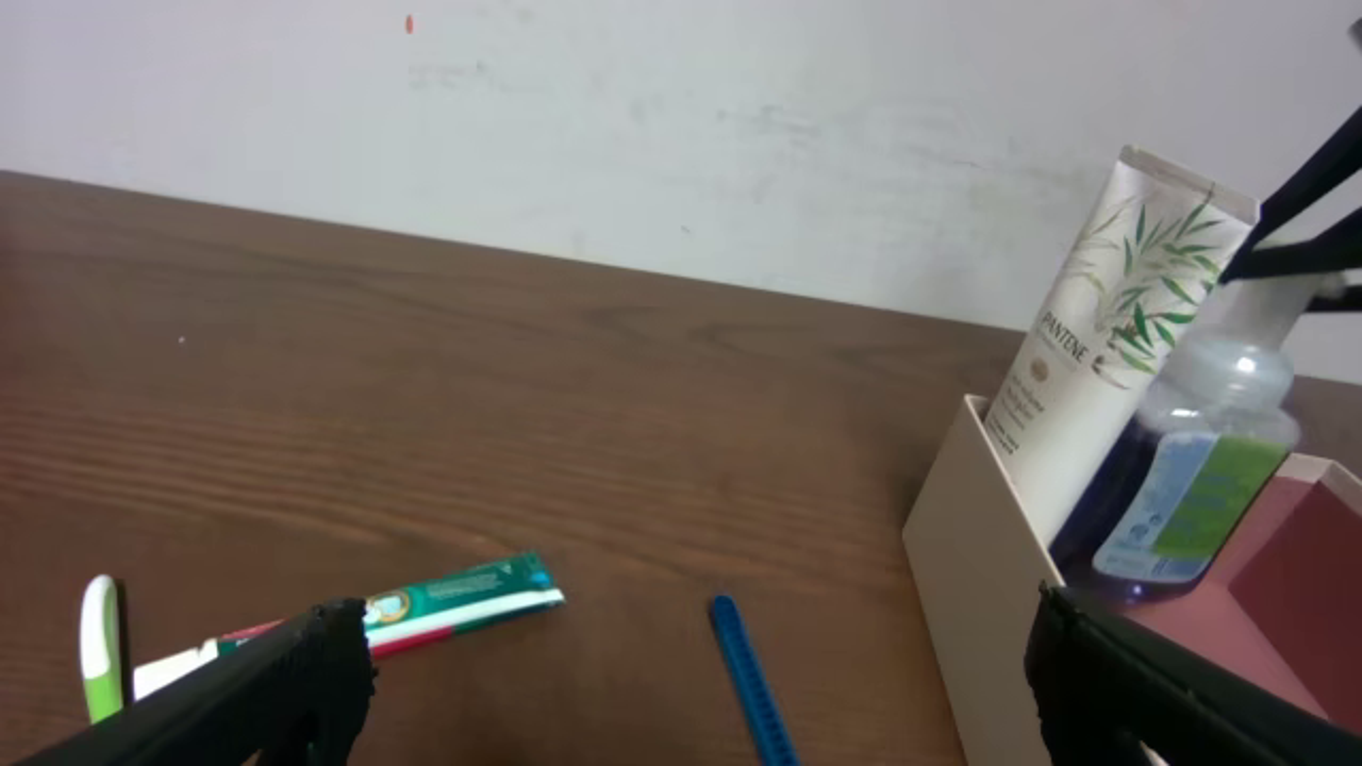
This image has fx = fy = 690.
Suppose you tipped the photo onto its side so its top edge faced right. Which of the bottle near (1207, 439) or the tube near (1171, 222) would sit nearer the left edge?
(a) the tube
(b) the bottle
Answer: (b)
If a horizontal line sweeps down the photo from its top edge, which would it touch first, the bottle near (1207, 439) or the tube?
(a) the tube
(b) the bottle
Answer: (a)
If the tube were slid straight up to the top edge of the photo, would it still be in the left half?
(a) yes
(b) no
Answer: (b)
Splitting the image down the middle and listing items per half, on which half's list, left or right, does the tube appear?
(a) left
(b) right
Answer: (b)
